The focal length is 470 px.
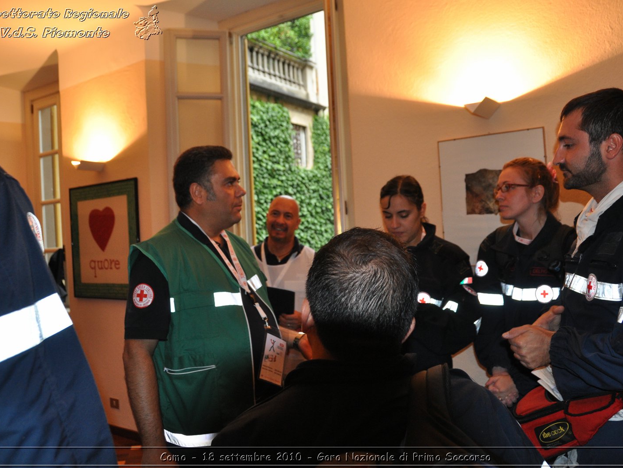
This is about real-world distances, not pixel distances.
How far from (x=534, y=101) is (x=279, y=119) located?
918 centimetres

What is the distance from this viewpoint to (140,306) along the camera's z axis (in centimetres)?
170

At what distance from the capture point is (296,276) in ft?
11.5

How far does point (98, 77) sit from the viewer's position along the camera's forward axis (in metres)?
4.65

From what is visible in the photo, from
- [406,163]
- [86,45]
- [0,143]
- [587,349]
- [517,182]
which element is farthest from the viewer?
[0,143]

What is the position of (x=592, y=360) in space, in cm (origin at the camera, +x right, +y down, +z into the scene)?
(83, 37, 135)

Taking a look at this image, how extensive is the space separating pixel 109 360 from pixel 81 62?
2.97 metres

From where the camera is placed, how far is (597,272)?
146 centimetres

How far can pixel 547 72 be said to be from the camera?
282 cm

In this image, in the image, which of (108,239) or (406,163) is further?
(108,239)

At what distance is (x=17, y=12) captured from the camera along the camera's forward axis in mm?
3281

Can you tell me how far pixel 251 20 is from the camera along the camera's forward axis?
4.27 metres

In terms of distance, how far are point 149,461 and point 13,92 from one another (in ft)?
17.4

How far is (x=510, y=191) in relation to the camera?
7.32ft

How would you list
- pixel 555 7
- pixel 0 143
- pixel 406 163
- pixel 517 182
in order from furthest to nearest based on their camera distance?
pixel 0 143, pixel 406 163, pixel 555 7, pixel 517 182

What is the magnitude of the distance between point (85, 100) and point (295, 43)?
9.75 metres

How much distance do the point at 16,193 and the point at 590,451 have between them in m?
1.68

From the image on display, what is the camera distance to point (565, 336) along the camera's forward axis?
4.83 ft

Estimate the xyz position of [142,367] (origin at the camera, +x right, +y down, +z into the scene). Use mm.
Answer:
(-591, 466, 1655)

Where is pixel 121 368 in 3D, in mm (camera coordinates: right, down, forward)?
(-1855, 1316, 4640)

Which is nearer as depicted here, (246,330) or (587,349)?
(587,349)

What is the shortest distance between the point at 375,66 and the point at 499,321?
6.94ft

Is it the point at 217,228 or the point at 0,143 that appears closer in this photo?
the point at 217,228
